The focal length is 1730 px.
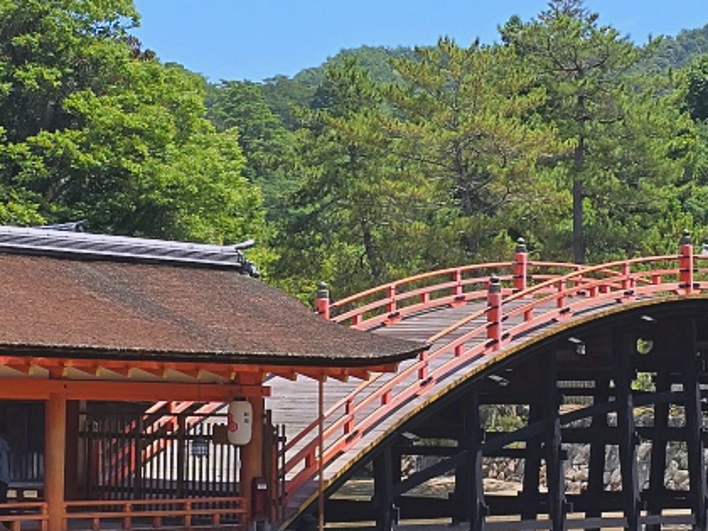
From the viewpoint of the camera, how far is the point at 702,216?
6317 cm

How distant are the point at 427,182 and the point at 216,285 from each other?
24.6 m

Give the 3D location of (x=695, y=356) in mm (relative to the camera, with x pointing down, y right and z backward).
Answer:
(1583, 5940, -30156)

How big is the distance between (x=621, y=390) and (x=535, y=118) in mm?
25975

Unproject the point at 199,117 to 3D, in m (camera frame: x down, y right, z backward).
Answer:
(-4.83, -5.02, -56.35)

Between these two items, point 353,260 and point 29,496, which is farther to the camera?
point 353,260

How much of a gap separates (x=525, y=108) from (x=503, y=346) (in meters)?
26.3

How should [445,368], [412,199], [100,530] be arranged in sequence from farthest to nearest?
1. [412,199]
2. [445,368]
3. [100,530]

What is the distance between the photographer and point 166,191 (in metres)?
52.4

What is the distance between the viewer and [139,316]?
21.6 meters

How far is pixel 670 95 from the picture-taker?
61.3 meters

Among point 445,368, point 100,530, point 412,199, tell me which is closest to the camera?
point 100,530

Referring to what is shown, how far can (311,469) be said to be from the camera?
23.2 m

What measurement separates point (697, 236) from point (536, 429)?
27271 millimetres

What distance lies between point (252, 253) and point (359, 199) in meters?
4.72

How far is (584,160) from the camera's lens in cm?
5569

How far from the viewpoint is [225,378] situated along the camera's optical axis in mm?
22215

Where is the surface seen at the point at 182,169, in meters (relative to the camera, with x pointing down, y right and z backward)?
(-2.92, -5.19, -52.57)

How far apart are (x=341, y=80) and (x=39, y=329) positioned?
35.7 metres

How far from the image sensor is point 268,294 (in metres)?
24.9

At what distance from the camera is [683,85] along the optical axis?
229 feet

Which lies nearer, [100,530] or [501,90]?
[100,530]
